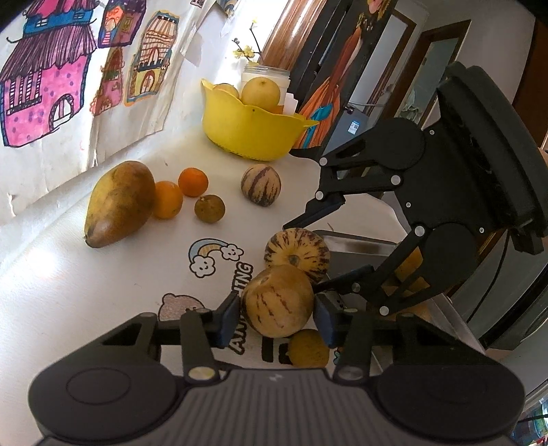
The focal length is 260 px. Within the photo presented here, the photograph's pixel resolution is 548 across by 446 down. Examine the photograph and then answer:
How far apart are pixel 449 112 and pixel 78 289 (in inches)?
9.55

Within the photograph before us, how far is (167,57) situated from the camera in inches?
8.37

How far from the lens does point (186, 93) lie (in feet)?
1.101

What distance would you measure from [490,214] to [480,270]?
2.657 feet

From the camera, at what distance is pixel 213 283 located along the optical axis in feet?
0.594

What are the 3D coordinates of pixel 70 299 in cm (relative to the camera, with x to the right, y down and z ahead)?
(-12.4, 3.7, 11.2)

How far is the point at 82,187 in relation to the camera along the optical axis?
172 mm

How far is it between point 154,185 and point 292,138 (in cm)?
27.5

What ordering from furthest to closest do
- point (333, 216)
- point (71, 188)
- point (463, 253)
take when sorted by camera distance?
point (333, 216) > point (71, 188) > point (463, 253)

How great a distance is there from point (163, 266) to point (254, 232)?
0.349 feet

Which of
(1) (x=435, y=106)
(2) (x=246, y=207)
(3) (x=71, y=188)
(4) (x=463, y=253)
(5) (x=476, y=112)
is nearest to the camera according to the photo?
(5) (x=476, y=112)

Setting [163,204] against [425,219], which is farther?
[163,204]

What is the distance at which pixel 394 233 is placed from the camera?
43.5 cm

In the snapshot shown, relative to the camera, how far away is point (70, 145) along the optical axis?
0.128 m

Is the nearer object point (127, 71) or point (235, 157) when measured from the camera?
point (127, 71)

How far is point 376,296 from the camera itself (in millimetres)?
169

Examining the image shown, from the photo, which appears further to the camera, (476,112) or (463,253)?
(463,253)

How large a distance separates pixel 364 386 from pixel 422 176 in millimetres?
144

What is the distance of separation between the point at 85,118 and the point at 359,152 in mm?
212

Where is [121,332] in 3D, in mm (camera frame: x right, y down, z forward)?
(-55, 34, 74)

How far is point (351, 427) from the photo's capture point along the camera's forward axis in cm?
3.9

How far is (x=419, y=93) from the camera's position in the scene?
1.768 metres

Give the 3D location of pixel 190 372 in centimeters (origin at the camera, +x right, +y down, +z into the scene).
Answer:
(-2.3, 3.6, 5.8)
